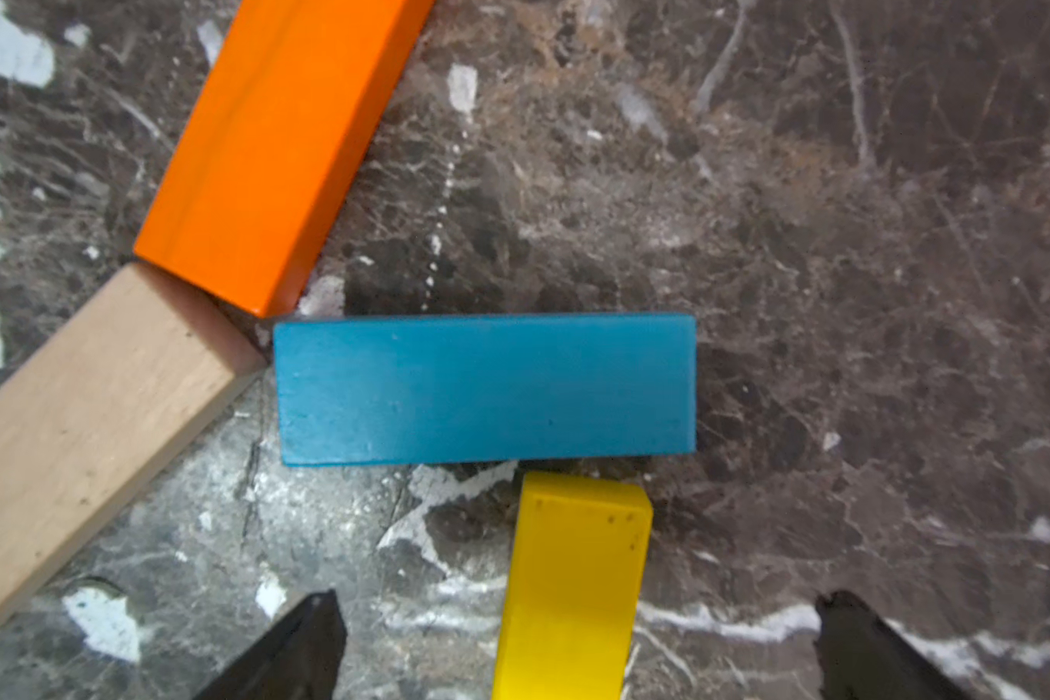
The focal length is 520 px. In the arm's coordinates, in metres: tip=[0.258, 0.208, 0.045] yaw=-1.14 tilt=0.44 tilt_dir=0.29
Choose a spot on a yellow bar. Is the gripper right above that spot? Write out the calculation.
Yellow bar: at (565, 626)
Going straight down, the gripper lands at: (573, 569)
Offset right in the picture ≈ -0.001 m
Offset up in the picture ≈ -0.013 m
Picture right, in the arm's axes = (cos(yaw), sin(yaw)) = (cos(-1.14), sin(-1.14)) = (0.418, -0.909)
Picture up, in the arm's axes = (-sin(yaw), cos(yaw)) = (0.909, 0.418)
Move = offset right × picture right + offset up × picture up = -0.001 × (0.418, -0.909) + (-0.013) × (0.909, 0.418) = (-0.012, -0.005) m
Target = tip + move = (0.258, 0.208) + (-0.012, -0.005) = (0.246, 0.203) m
Length of the move = √((-0.012)² + (-0.005)²) = 0.013 m
Lined up (within 0.02 m)? 0.013 < 0.02, so yes
